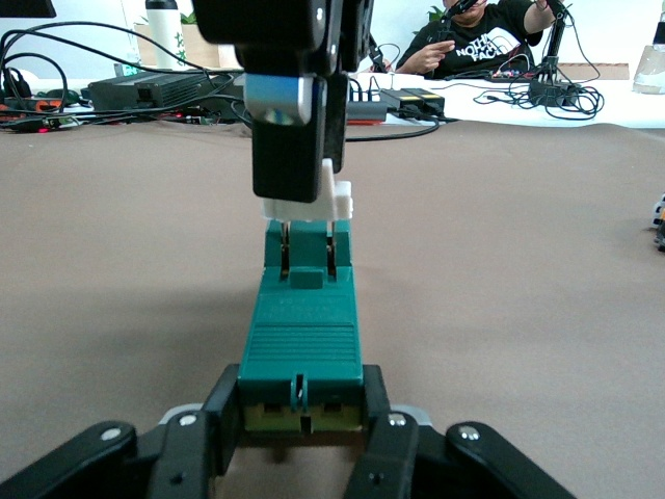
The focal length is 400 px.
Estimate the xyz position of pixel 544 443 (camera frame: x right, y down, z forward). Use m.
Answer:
(0.077, 0.070, 0.147)

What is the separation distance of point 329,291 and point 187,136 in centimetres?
46.1

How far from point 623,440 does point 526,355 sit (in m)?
0.048

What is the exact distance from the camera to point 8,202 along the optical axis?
1.157 feet

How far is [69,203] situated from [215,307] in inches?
8.82

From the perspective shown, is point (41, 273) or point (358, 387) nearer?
point (358, 387)

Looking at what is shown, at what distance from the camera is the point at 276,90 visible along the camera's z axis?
131 millimetres

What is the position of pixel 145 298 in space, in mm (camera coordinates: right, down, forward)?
(-107, 25, 227)

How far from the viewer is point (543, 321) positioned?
0.208m

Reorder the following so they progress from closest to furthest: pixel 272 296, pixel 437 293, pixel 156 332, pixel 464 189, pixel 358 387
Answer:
pixel 358 387 → pixel 272 296 → pixel 156 332 → pixel 437 293 → pixel 464 189

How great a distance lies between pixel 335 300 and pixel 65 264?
0.197 metres

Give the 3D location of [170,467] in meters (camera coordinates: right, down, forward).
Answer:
(-0.036, 0.047, 0.088)

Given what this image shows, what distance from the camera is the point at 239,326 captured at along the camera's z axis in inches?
8.12

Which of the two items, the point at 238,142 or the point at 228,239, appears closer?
the point at 228,239

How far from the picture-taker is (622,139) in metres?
0.536

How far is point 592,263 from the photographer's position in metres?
0.259

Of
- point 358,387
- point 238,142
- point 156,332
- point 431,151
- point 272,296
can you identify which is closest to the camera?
point 358,387

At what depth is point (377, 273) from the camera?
24.9 cm

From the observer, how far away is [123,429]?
0.360ft

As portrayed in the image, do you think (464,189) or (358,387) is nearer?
(358,387)

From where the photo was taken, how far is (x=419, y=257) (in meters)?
0.267

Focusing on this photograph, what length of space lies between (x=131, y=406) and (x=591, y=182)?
16.76 inches

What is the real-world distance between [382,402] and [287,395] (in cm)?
3.4
